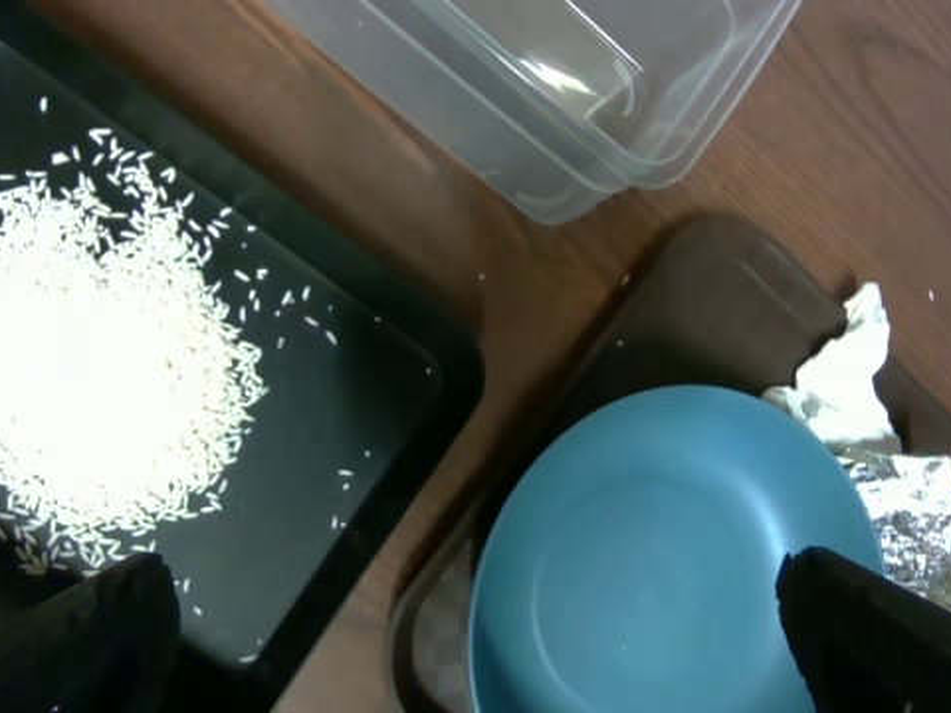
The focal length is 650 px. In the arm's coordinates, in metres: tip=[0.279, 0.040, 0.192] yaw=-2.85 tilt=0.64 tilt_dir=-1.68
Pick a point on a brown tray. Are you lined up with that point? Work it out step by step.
Brown tray: pixel (728, 315)
Where the gripper would land if it went straight down: (343, 487)
Offset right in the picture ≈ 0.200 m
Offset up in the picture ≈ 0.090 m
Picture right, in the arm's axes = (cos(yaw), sin(yaw)) = (cos(-2.85), sin(-2.85)) = (-0.958, -0.287)
Picture up, in the arm's axes = (-sin(yaw), cos(yaw)) = (0.287, -0.958)
Move = offset right * picture right + offset up * picture up = 0.200 * (-0.958, -0.287) + 0.090 * (0.287, -0.958) = (-0.166, -0.144) m
Goal = tip + move = (0.279, 0.040) + (-0.166, -0.144) = (0.113, -0.104) m
Length of the move = sqrt((-0.166)^2 + (-0.144)^2) = 0.220 m
Lined up (within 0.02 m)? 0.220 >= 0.02, so no
